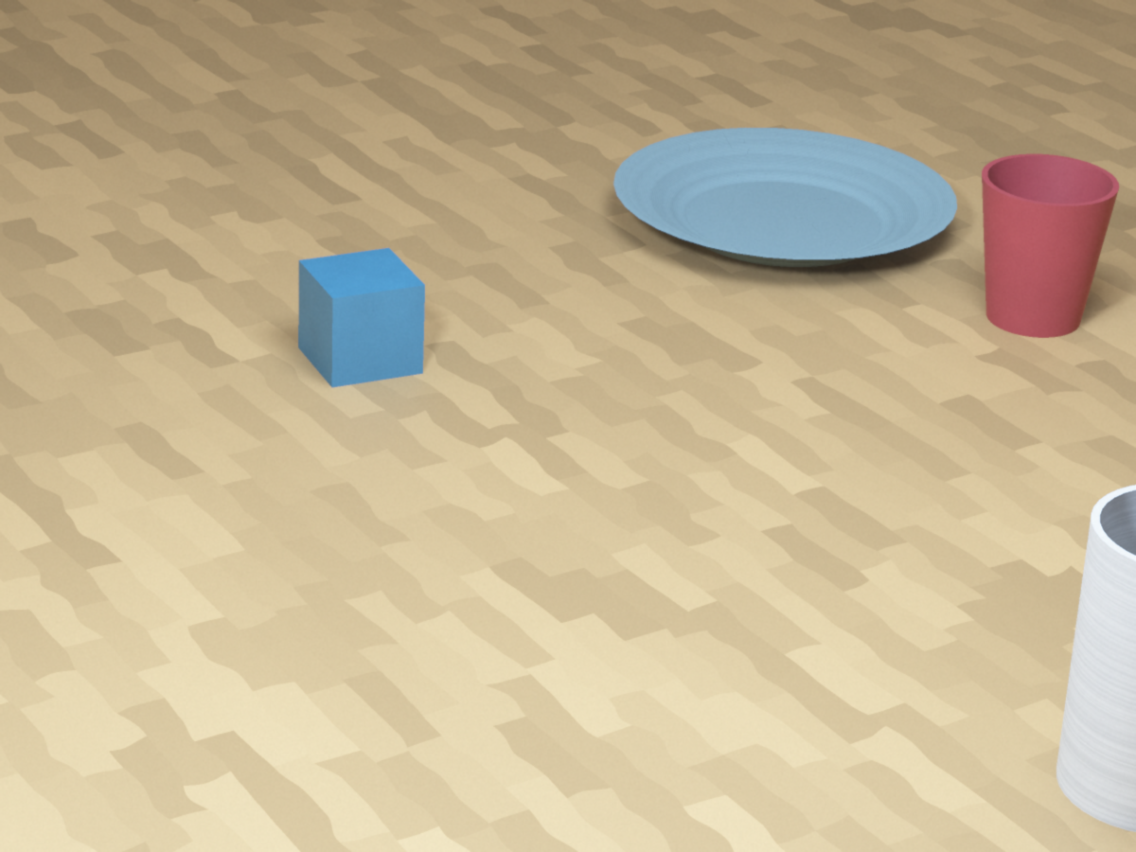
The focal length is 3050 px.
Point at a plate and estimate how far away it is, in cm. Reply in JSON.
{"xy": [785, 195], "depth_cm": 166.7}
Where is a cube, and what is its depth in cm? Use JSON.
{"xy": [361, 317], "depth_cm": 143.0}
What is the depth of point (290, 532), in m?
1.313
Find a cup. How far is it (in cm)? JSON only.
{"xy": [1042, 239], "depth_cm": 149.4}
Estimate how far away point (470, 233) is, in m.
1.612
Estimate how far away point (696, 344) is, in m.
1.501
